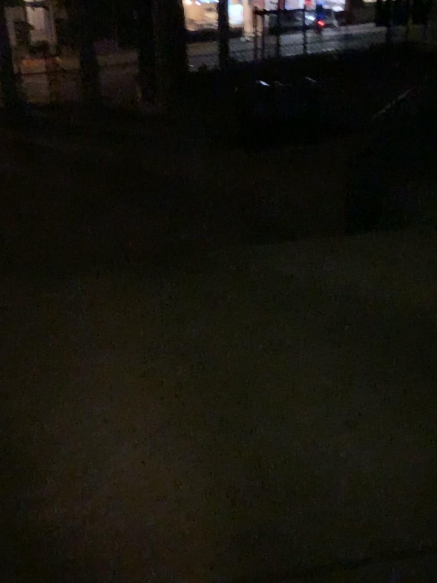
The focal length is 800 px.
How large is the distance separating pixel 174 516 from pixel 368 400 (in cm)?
90

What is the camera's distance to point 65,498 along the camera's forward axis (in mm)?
2380

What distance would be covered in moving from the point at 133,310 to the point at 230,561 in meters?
1.70

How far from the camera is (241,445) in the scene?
261 centimetres

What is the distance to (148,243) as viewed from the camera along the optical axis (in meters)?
4.53

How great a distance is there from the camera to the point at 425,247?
4232mm

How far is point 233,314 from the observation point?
11.6 feet

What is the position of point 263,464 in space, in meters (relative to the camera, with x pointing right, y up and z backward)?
(0.14, -0.55, -2.51)

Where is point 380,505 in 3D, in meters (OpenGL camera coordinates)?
(0.46, -0.62, -2.30)

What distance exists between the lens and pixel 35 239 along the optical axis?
4.68 metres

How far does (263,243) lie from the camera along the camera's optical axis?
443 centimetres

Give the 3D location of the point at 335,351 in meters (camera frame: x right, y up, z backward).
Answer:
(0.46, -0.24, -3.18)

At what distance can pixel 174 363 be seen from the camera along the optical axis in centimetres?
315

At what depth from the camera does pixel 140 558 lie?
83.8 inches

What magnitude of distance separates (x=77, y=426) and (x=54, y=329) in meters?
0.82
